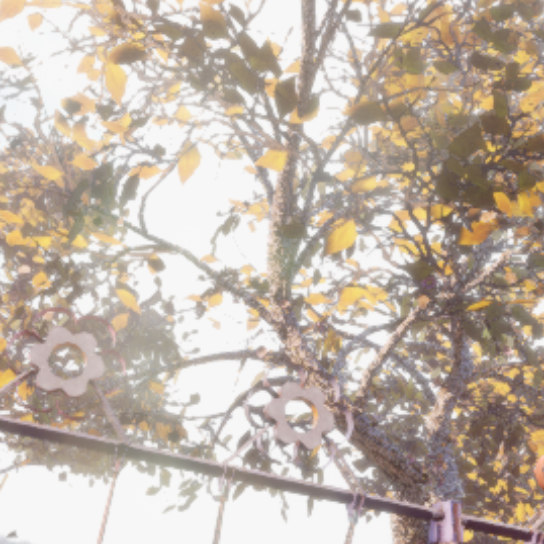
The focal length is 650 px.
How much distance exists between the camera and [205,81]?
17045 mm

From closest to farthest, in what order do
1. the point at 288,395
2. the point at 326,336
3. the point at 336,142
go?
the point at 288,395 → the point at 336,142 → the point at 326,336

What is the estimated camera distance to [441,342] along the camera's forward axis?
185ft

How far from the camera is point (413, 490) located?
20992mm

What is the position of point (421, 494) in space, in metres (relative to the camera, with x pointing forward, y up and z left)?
(21.75, -7.58, -4.90)

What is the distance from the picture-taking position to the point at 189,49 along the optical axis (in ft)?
61.3

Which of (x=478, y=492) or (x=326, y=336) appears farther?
(x=478, y=492)

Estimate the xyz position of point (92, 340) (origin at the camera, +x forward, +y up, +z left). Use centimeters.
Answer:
(634, -72, 184)

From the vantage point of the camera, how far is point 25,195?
4282cm

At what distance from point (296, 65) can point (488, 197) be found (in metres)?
7.73

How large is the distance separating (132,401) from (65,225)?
40.7 ft

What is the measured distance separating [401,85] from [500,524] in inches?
600

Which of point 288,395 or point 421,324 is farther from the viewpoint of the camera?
point 421,324

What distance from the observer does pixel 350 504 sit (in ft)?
21.7

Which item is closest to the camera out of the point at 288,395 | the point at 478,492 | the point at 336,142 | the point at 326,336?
the point at 288,395

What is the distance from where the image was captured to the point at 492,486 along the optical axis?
40.3 m

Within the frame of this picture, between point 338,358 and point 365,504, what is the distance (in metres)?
14.6

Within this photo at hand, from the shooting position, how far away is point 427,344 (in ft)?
104

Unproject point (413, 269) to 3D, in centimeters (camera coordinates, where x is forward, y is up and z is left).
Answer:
(1824, -12, -363)

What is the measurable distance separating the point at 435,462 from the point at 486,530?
19.6m

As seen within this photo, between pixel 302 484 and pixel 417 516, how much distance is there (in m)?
1.31

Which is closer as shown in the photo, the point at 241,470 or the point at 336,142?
the point at 241,470

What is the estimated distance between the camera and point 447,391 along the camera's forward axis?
27.4 m
